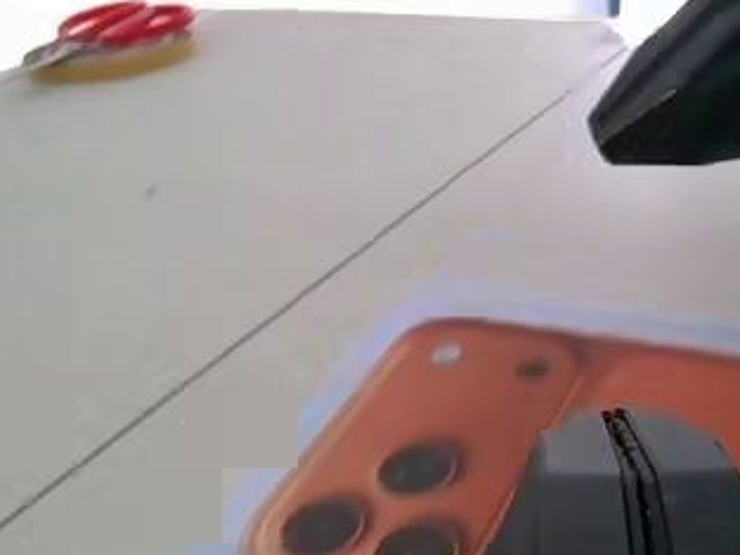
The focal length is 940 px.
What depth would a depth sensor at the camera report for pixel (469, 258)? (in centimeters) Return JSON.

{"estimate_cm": 34.1}

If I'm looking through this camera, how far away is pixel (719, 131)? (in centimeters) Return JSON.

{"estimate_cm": 15.6}

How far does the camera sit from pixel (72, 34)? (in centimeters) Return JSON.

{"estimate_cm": 69.7}

